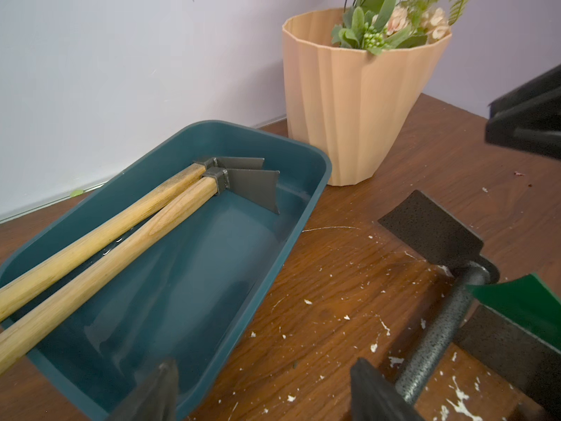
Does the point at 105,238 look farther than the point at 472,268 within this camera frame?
No

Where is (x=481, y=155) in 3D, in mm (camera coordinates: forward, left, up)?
(465, -357, 90)

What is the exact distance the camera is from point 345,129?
317 mm

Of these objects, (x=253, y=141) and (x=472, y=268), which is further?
(x=253, y=141)

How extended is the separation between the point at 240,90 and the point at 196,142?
16.6 cm

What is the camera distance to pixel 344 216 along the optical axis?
0.356 m

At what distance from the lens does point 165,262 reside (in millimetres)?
290

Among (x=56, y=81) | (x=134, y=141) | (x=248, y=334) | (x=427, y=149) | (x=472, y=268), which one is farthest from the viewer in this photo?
(x=427, y=149)

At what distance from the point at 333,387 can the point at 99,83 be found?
486 millimetres

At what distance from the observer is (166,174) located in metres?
0.362

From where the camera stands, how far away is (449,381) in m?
0.224

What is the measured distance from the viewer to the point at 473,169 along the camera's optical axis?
1.444 ft

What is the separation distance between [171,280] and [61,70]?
1.044 ft

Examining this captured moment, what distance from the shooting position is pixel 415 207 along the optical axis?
28.6cm

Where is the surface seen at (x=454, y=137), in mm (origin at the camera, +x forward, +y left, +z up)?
(505, -336, 132)

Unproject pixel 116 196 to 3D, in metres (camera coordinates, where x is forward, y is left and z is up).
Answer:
(0.300, 0.219, 0.016)

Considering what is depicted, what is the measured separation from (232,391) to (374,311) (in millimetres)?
167

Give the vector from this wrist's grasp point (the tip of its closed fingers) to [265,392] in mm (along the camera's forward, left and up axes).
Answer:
(115, 7, -98)

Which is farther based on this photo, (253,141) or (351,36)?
(253,141)

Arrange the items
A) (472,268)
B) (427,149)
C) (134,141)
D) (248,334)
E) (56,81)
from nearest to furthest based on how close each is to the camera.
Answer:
1. (248,334)
2. (472,268)
3. (56,81)
4. (134,141)
5. (427,149)

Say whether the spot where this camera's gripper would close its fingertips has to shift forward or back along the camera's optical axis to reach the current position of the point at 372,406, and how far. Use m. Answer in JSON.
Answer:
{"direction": "back", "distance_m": 0.019}

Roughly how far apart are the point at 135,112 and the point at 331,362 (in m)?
0.458

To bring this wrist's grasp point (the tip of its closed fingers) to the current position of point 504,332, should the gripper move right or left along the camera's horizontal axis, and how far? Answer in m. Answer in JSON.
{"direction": "right", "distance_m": 0.188}

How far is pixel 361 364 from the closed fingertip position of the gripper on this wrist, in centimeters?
3.8

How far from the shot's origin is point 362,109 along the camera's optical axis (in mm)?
297

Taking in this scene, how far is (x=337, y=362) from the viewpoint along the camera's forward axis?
226 millimetres

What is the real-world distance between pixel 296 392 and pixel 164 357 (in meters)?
0.133
